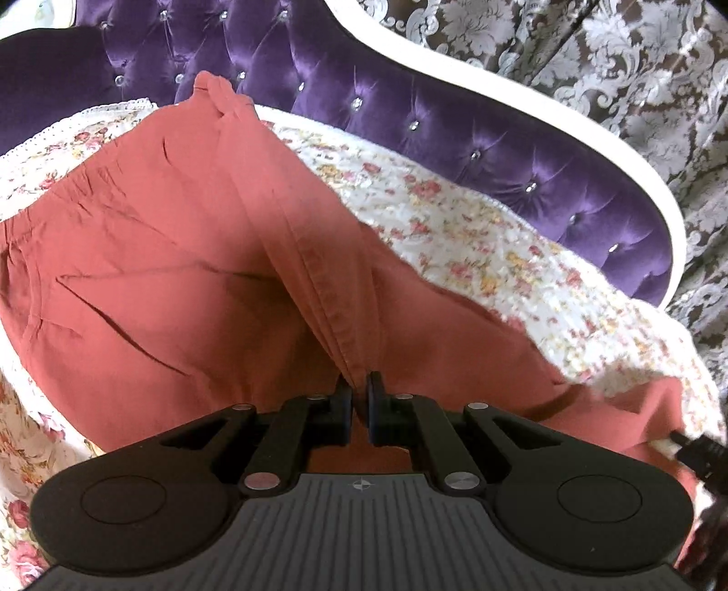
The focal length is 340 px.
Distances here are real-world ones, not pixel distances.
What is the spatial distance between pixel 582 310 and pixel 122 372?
46.8 cm

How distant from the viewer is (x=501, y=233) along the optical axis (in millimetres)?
391

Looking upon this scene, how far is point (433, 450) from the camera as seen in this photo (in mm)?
70

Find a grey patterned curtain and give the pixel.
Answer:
(637, 68)

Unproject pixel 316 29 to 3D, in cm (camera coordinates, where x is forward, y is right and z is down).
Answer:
(37.6, -6.6, -40.7)

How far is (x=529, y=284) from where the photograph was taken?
0.35 metres

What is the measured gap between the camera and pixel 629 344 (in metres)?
0.36

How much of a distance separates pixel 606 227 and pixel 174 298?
1.857 feet

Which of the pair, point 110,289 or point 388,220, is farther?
point 388,220

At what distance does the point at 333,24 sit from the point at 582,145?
1.358 ft

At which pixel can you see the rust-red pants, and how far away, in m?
(159, 273), 0.200 m

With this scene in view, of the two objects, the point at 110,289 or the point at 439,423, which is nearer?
the point at 439,423

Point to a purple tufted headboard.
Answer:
(410, 100)

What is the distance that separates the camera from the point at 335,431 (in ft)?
0.31

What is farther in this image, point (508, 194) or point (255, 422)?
point (508, 194)

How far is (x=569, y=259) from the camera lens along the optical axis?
43.2 cm

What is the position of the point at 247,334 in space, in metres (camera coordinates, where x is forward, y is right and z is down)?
(0.194, -0.068, 0.019)

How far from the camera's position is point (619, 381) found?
302 mm

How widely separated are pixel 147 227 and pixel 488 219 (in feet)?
1.25

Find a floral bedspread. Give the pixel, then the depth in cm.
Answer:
(455,218), 38.7 cm

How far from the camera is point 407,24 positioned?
40.7 cm
